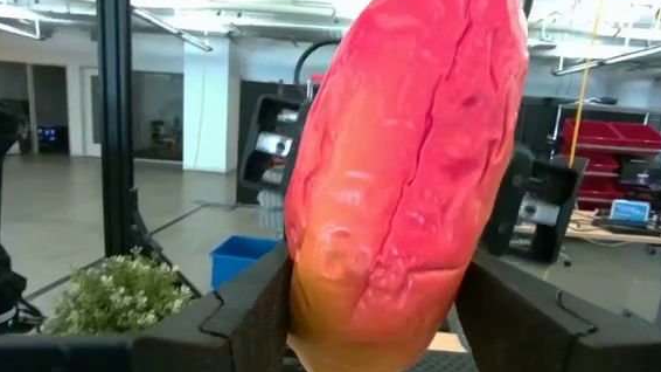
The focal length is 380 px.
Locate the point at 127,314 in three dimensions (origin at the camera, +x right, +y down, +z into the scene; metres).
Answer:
(-0.249, 0.157, 0.457)

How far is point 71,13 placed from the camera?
4.63 meters

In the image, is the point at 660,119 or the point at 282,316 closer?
the point at 282,316

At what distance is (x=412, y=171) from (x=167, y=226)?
4.13m

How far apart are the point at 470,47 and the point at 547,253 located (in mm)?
172

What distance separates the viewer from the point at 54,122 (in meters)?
4.95

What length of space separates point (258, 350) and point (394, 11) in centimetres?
7.6

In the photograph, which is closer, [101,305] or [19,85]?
[101,305]

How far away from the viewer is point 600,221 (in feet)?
7.53

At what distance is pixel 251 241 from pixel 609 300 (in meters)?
2.82

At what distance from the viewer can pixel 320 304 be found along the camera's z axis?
8.6cm

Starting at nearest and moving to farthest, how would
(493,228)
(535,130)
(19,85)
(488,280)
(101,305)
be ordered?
(488,280) → (493,228) → (101,305) → (535,130) → (19,85)

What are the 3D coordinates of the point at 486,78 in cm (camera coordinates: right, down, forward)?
(3.3, -2.3, 7.9)

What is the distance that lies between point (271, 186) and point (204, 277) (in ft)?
9.10

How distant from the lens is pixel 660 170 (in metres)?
4.22

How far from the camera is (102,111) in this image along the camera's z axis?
54.5 centimetres

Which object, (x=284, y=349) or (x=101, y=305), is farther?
(x=101, y=305)

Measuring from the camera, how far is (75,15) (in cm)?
464.6

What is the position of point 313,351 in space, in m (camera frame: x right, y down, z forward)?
(-0.004, 0.041, 0.092)

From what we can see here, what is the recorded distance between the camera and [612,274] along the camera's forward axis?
348.1 cm

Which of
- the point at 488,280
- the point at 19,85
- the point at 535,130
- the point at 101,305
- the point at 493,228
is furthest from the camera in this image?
the point at 19,85

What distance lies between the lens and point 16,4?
452.7 cm

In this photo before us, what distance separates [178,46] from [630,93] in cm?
580.3
